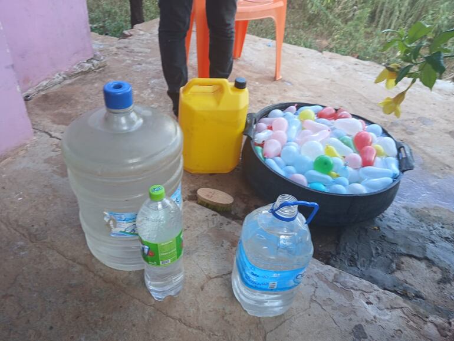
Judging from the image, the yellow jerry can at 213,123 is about 283 millimeters long.
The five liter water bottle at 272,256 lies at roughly 1181 millimeters from the camera.
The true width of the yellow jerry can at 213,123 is 198 millimeters.
